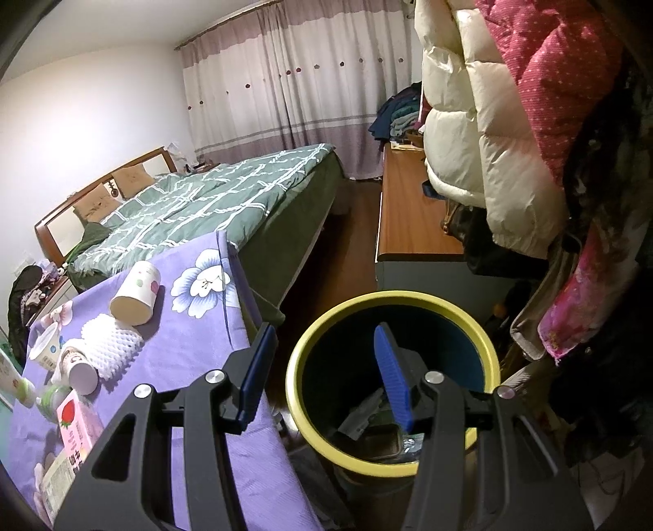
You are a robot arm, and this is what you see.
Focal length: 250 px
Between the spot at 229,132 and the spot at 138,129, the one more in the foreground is the spot at 138,129.
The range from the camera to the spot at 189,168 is 2.85 meters.
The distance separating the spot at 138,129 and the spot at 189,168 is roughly 0.97 meters.
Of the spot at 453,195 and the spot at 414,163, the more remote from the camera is the spot at 414,163.
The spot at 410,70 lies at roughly 2.03 meters from the camera.
